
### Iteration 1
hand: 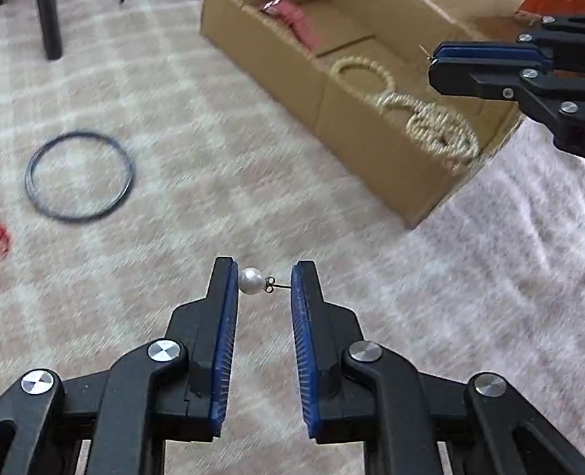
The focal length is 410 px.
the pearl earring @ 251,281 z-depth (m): 0.124
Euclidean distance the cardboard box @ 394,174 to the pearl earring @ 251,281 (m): 0.160

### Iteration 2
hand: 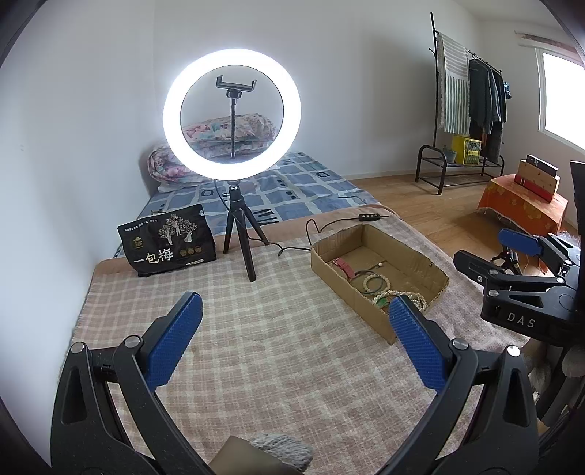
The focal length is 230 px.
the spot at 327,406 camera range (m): 0.240
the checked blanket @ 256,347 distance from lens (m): 0.335
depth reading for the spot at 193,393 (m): 0.251
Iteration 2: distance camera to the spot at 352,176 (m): 1.925
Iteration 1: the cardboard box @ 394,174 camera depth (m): 0.255
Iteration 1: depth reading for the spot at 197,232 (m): 0.235
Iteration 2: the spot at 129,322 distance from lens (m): 0.355
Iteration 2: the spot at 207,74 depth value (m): 0.305
